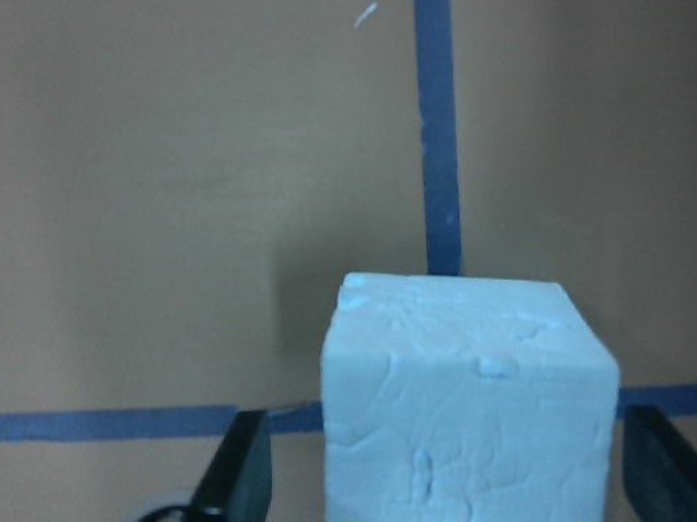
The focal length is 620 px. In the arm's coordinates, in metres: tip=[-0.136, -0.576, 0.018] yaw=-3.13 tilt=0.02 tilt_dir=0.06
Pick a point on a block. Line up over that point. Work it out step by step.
Block: pixel (469, 388)
Spot straight below the gripper: (443, 425)
Offset right in the picture ~ 0.004 m
Offset up in the picture ~ 0.025 m
Picture right, in the arm's axes = (cos(yaw), sin(yaw)) = (cos(-3.13), sin(-3.13)) = (-1.000, -0.012)
Picture up, in the arm's axes = (-sin(yaw), cos(yaw)) = (0.012, -1.000)
Move = offset right * picture right + offset up * picture up = 0.004 * (-1.000, -0.012) + 0.025 * (0.012, -1.000) = (-0.004, -0.025) m
Target = tip + move = (-0.136, -0.576) + (-0.004, -0.025) = (-0.140, -0.601) m
Distance to move = sqrt((-0.004)**2 + (-0.025)**2) = 0.025 m
Lined up before the move (within 0.02 m)? 0.025 >= 0.02, so no
